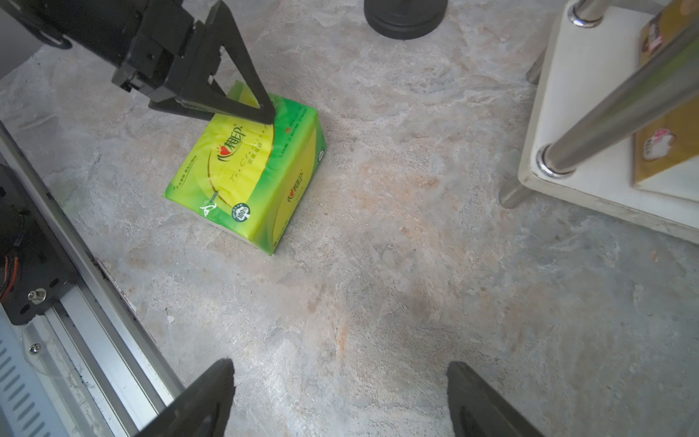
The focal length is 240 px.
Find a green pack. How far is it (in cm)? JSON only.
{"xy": [241, 179], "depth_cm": 22.1}
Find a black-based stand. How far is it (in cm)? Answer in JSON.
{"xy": [401, 19], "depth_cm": 33.6}
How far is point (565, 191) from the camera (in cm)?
20.7
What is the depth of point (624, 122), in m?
0.149
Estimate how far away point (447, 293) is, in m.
0.246
